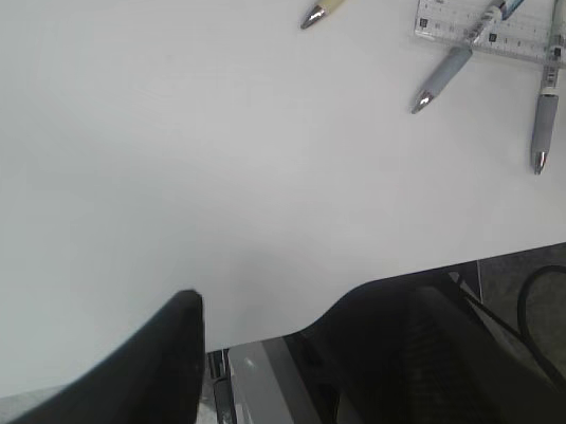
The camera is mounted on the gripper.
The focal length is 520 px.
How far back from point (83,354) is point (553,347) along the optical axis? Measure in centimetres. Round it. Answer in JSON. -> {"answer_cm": 103}
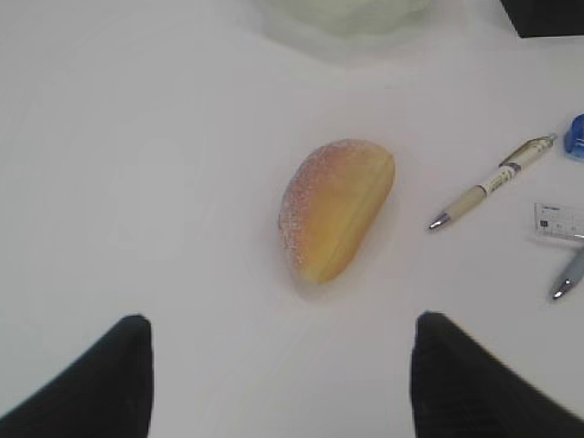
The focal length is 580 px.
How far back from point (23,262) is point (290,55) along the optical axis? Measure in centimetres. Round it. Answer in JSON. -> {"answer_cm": 15}
